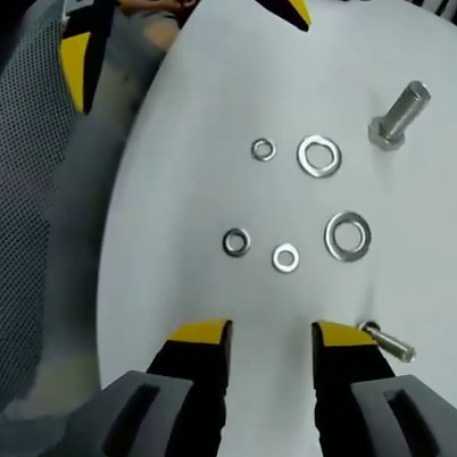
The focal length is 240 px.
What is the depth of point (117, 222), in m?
0.170
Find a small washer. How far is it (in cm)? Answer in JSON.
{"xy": [284, 247], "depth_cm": 16.5}
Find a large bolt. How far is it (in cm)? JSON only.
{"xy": [385, 130], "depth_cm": 16.7}
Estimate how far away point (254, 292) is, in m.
0.159
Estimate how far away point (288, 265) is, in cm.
16.2
